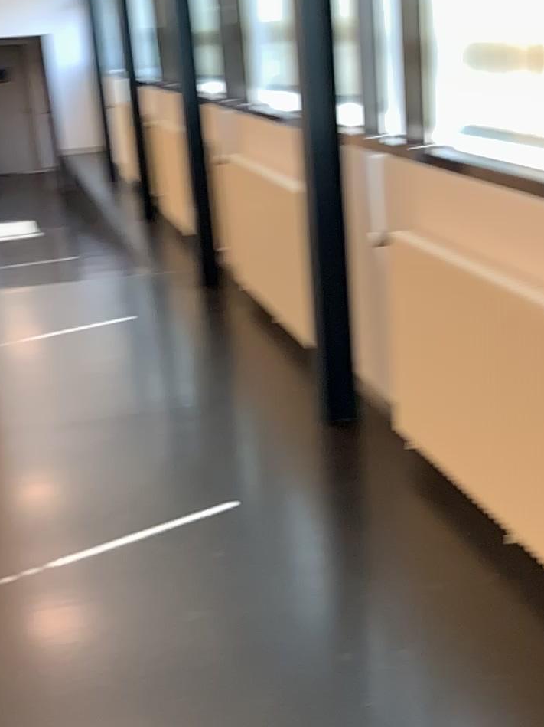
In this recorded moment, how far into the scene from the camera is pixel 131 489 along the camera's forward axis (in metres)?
4.45

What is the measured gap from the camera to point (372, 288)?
5.03 meters

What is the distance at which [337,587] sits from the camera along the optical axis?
3536mm

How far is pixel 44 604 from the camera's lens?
358cm

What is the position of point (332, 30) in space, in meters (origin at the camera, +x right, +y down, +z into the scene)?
(0.24, -1.27, 4.86)

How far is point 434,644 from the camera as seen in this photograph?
315 centimetres

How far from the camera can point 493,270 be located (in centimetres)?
381

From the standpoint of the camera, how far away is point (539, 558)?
3633mm

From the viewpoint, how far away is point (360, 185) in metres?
4.97

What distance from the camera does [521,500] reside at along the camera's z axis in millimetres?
3764

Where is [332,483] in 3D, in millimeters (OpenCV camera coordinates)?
(214, 429, 4371)
